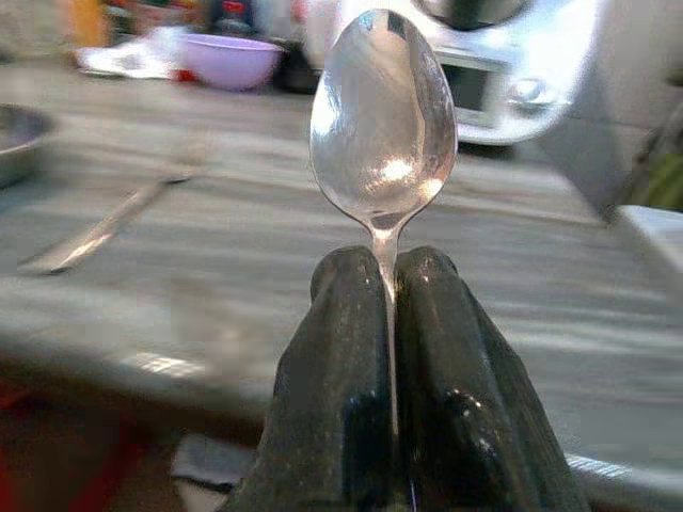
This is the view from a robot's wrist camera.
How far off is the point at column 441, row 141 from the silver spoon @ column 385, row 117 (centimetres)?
1.7
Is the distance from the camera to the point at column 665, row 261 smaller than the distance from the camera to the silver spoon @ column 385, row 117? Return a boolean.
false
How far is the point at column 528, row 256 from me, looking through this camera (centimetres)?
29.1
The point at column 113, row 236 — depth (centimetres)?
23.9
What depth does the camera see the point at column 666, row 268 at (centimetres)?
34.4
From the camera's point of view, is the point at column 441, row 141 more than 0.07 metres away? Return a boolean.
true
